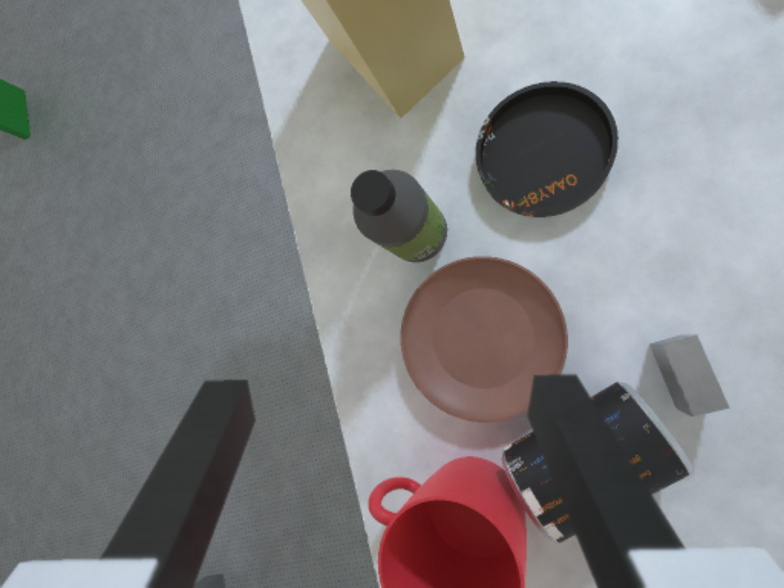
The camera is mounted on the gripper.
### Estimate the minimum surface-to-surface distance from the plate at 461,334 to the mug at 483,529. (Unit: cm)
3.3 cm

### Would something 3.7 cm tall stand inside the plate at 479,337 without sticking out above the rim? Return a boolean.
false

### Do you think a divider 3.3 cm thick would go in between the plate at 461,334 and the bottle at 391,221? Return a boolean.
false

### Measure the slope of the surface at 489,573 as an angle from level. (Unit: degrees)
87°

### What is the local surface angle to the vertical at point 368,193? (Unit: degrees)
90°

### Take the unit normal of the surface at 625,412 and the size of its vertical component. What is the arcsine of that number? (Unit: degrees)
53°

